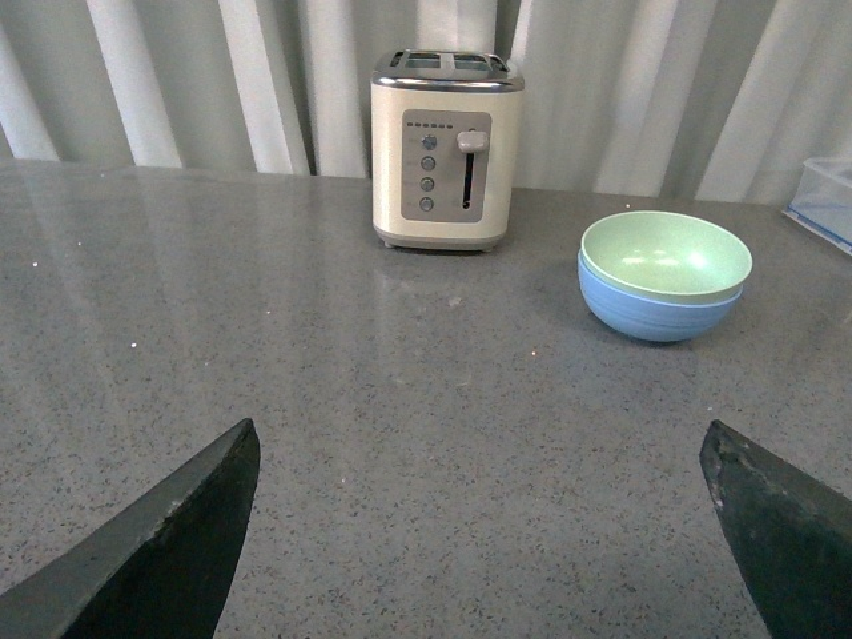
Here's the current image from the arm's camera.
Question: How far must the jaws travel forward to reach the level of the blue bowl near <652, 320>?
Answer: About 28.2 centimeters.

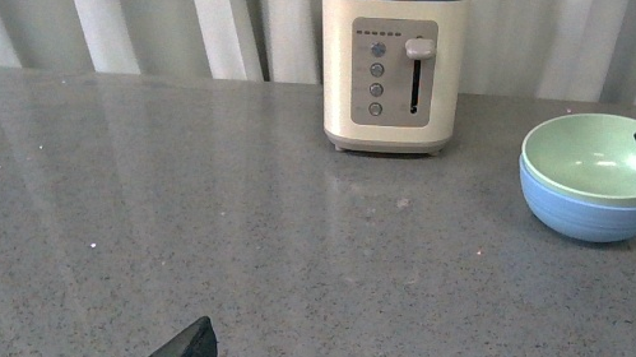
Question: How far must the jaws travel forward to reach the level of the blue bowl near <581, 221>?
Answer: About 28.7 centimeters.

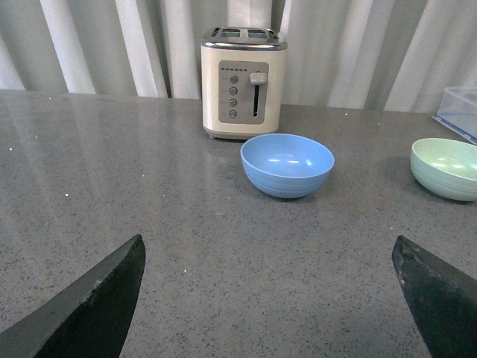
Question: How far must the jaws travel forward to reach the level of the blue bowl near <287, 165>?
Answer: About 36.1 centimeters.

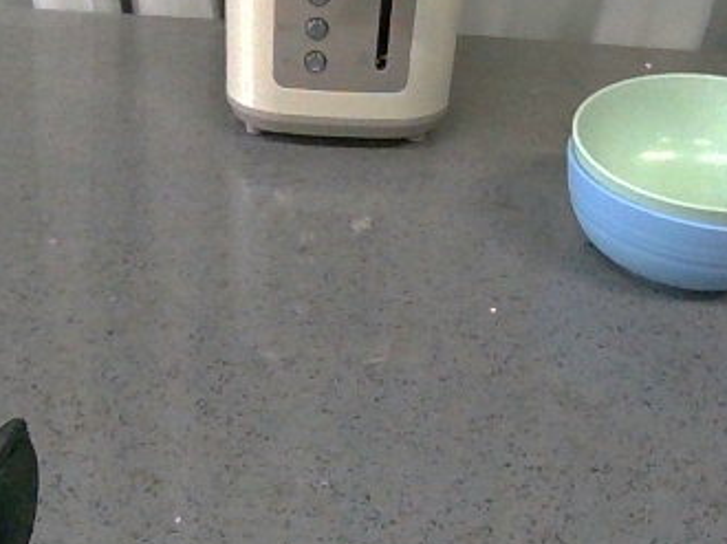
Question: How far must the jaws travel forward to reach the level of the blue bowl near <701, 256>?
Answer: About 28.1 centimeters.

